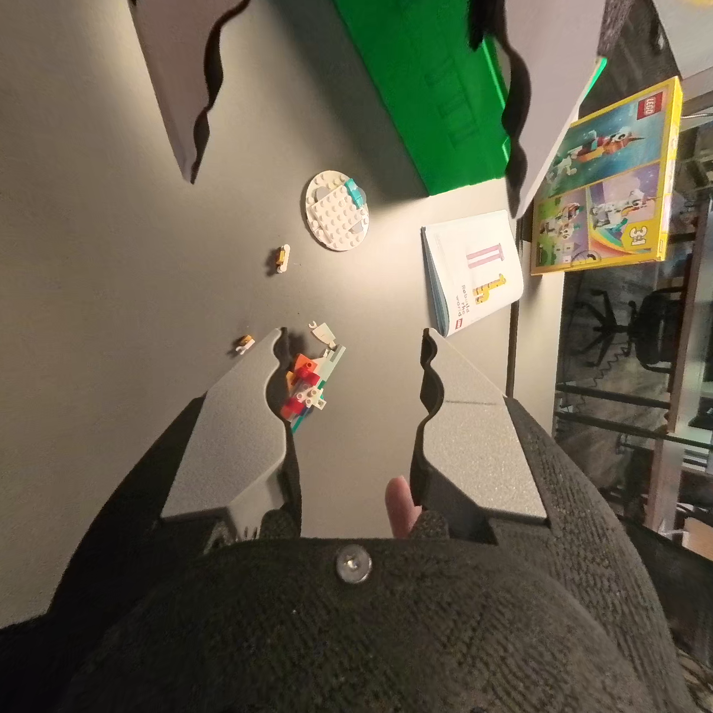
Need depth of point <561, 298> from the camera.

21.2 inches.

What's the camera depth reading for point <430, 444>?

3.0 inches.

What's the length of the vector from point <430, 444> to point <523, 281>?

18.4 inches.

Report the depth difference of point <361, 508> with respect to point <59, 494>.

5.4 inches.

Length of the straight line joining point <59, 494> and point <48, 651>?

7.3 inches.

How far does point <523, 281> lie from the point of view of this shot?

18.0 inches.

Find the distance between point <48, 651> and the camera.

1.7 inches.

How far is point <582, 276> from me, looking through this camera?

95.4 inches.

